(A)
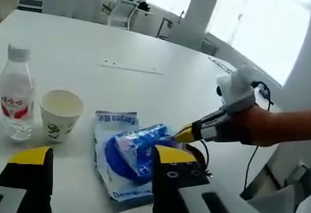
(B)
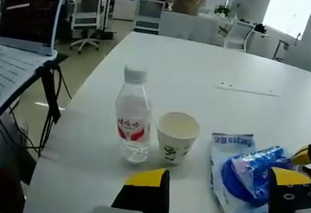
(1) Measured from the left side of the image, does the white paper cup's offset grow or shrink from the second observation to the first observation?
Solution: shrink
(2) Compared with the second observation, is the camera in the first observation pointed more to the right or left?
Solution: right
